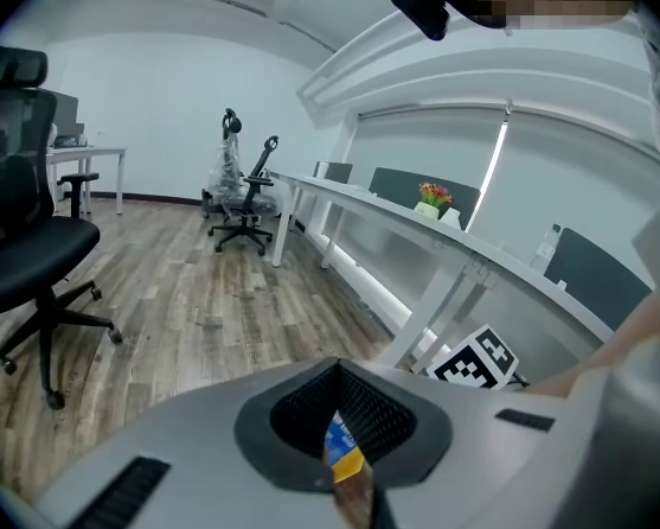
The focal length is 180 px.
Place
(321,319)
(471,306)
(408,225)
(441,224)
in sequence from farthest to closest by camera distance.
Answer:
(321,319), (471,306), (408,225), (441,224)

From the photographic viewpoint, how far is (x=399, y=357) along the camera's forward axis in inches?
16.89

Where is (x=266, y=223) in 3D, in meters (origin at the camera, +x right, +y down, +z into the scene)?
(-0.919, -0.592, 2.482)

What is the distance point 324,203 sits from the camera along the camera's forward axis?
235.0 cm

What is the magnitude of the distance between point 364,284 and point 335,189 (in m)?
1.04

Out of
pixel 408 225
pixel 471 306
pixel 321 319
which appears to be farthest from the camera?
pixel 321 319

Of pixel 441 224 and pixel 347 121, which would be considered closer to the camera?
pixel 441 224

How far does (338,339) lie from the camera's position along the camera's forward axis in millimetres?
964

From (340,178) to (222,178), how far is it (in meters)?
1.04

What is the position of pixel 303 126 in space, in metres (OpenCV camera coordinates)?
(-0.413, -2.139, 2.391)

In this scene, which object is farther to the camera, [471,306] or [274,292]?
[274,292]

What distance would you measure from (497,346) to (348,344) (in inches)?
35.15

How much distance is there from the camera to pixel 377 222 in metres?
0.53

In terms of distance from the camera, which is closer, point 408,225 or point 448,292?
point 448,292

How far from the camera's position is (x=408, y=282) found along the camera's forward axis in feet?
4.43

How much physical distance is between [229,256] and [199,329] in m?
0.80

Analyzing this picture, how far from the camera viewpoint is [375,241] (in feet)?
5.54

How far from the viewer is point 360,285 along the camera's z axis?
1523 mm

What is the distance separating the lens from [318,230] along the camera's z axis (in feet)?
8.25

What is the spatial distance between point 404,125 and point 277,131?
1829mm

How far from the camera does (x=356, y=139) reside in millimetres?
2008

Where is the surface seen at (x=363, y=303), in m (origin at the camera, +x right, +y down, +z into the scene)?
(0.267, 0.311, 1.406)

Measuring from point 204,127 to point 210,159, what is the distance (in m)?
0.46
